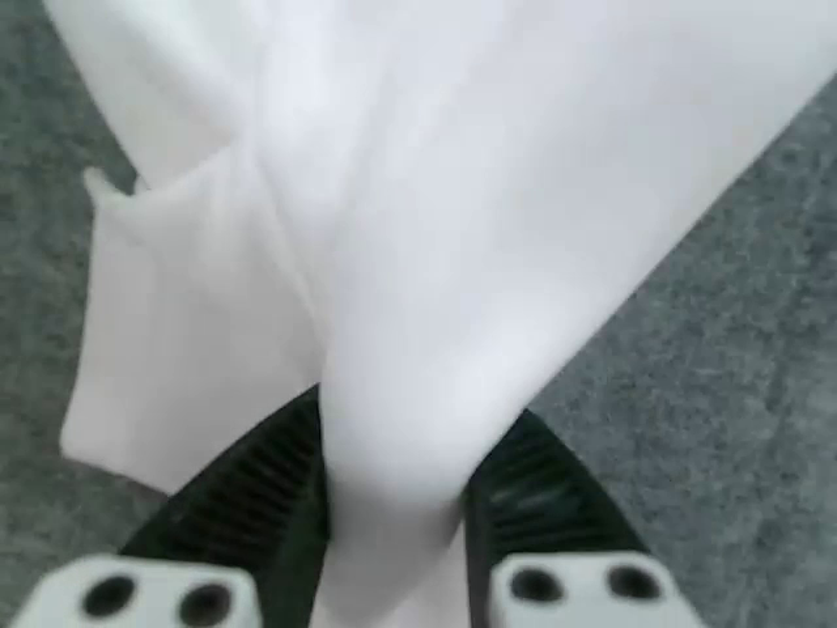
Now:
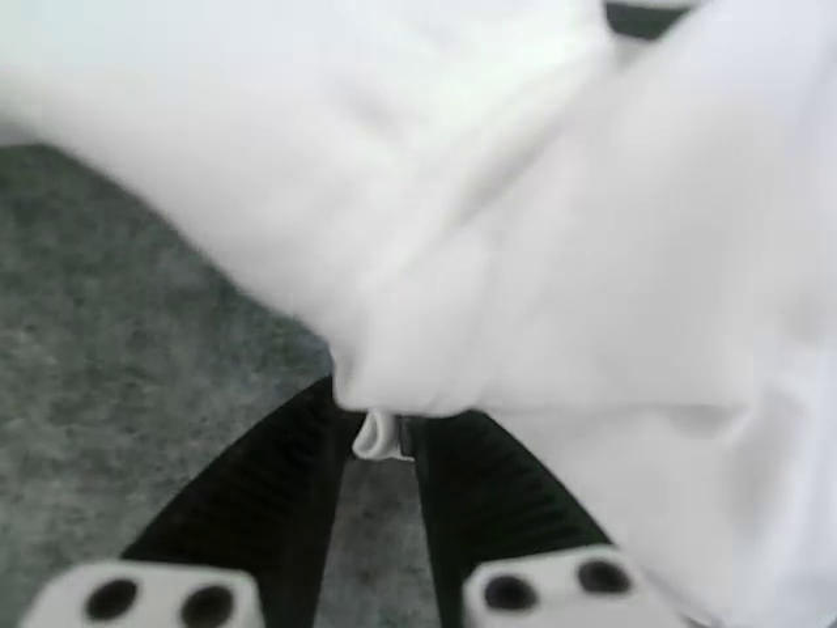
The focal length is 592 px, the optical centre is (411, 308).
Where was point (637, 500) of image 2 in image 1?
out of view
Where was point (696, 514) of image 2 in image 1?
out of view
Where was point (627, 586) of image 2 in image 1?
on the gripper
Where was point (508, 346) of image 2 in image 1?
out of view
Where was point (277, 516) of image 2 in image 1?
on the gripper
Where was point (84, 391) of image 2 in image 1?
hidden
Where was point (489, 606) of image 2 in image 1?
on the gripper
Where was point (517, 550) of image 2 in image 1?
on the gripper
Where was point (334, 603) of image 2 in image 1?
out of view
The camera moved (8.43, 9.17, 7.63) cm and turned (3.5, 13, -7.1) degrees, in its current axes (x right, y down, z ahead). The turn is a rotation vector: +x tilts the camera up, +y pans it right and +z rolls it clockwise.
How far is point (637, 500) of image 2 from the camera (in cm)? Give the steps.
In image 1: out of view, so can't triangulate
Depth by eye: about 13.5 cm
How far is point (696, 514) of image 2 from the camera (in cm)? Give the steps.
In image 1: out of view, so can't triangulate
Depth by eye: about 13.8 cm
